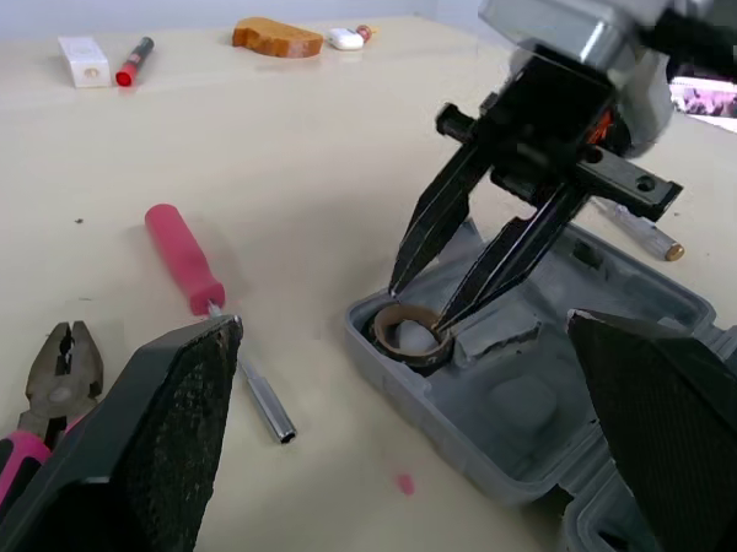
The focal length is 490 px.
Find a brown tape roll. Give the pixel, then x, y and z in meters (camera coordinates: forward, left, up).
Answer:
[412, 334], at (0.241, -0.022, -0.029)

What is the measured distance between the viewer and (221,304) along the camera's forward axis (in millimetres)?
250

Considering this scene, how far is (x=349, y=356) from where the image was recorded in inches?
9.56

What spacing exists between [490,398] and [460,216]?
3.37 inches

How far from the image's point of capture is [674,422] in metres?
0.068

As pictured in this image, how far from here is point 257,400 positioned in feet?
0.688

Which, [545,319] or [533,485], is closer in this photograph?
[533,485]

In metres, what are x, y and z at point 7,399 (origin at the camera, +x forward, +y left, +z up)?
(0.201, 0.151, -0.052)

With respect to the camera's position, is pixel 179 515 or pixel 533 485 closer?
pixel 179 515

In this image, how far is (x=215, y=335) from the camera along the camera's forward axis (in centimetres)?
8.9

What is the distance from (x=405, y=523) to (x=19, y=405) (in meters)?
0.165

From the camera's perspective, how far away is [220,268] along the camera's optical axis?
0.281 metres

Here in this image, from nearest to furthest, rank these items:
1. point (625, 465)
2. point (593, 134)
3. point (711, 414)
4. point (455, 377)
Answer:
point (711, 414), point (625, 465), point (593, 134), point (455, 377)

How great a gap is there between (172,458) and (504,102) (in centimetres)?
16.4

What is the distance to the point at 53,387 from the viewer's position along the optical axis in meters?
0.188

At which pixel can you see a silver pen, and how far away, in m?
(636, 230), 0.380 m

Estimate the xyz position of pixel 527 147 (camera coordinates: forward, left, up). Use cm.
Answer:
(18.1, -5.9, 4.8)

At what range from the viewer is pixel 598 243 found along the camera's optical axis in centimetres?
32.0

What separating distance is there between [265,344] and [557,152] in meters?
0.158
